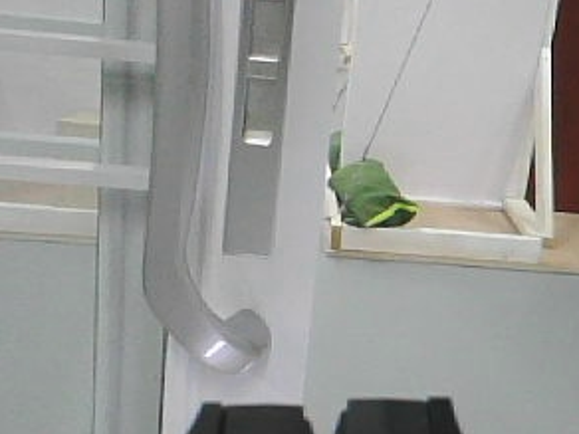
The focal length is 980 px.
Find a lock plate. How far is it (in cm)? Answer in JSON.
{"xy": [264, 46], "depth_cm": 49.7}
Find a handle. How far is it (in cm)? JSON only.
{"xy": [177, 145], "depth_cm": 47.4}
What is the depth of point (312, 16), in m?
0.492
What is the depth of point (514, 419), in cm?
200.3
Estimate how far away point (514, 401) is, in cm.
206.9
